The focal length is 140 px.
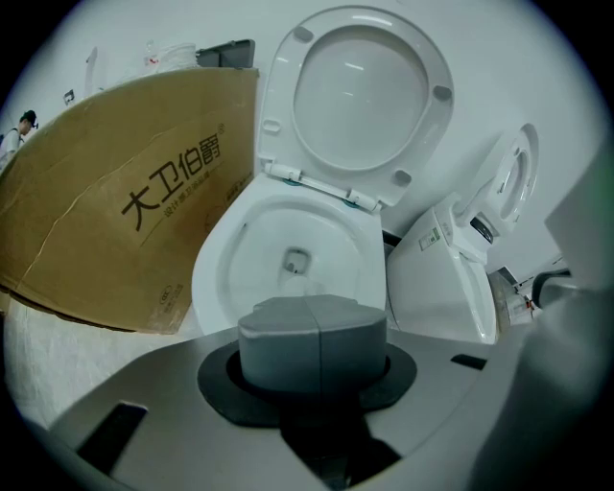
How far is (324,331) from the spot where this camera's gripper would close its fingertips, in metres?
0.06

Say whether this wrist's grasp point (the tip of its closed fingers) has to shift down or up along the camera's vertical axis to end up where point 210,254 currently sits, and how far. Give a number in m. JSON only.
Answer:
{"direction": "up", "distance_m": 0.040}

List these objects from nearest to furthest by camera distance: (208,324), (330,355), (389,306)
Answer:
(330,355) < (208,324) < (389,306)

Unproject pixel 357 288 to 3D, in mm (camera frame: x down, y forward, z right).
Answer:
(88, 292, 106)

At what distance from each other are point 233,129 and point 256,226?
14.80 inches

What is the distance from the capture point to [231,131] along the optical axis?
1.260 feet

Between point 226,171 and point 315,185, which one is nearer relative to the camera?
point 315,185

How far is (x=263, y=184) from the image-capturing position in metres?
0.34

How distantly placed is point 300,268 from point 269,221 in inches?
8.82

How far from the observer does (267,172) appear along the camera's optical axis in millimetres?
328

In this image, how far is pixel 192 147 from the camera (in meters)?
0.27

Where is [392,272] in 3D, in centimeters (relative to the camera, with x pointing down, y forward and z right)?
(14.2, 71.5, 46.5)

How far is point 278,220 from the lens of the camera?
391 mm

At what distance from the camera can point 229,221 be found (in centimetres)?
26.2

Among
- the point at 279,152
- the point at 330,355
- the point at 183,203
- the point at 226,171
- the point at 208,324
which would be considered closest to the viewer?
the point at 330,355

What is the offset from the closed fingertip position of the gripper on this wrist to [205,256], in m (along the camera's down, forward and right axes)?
(-0.037, 0.102, -0.176)

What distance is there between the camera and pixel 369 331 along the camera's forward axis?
0.174 feet

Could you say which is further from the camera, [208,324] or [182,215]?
[182,215]

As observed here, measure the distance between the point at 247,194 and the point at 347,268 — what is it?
0.998ft

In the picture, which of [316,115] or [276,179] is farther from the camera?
[276,179]

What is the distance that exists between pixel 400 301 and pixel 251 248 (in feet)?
2.31

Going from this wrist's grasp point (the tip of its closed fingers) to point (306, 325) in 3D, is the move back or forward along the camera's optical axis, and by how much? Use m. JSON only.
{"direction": "back", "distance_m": 0.056}

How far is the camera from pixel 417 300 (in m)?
0.51

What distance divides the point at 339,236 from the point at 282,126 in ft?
1.00

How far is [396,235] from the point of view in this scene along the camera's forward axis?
2.654ft

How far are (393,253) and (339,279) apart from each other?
0.57 meters

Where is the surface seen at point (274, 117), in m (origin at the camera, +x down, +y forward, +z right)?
(-0.263, 0.233, -0.065)
